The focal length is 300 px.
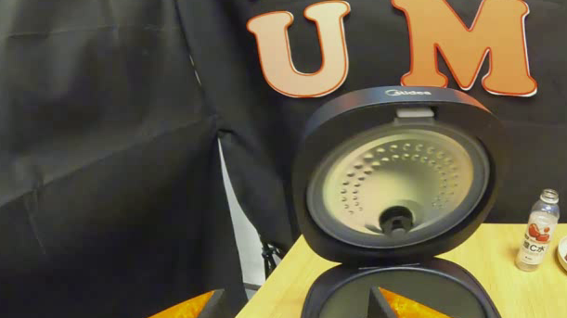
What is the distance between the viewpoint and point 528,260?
0.42 metres

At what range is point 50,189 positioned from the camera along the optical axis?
0.47 metres

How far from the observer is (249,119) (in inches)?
39.48

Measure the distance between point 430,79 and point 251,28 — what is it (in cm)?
55.5

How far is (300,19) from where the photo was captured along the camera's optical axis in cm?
75.6

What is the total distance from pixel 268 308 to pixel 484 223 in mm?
605

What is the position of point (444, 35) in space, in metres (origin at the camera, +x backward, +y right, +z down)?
(-0.579, 0.382, -0.344)

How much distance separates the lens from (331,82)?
781 mm

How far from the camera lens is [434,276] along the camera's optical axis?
0.32 meters

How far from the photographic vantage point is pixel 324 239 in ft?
1.13

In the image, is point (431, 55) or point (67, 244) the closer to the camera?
point (67, 244)

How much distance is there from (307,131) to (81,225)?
56.5 cm

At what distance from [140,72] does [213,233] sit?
2.167 ft

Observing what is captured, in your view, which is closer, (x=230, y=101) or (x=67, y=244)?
(x=67, y=244)

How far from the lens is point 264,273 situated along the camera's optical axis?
1257 mm

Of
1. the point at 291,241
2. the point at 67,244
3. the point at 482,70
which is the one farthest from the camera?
the point at 291,241

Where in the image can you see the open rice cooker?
(394, 284)

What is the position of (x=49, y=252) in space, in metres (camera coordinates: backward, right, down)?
(-0.434, -0.478, 0.204)
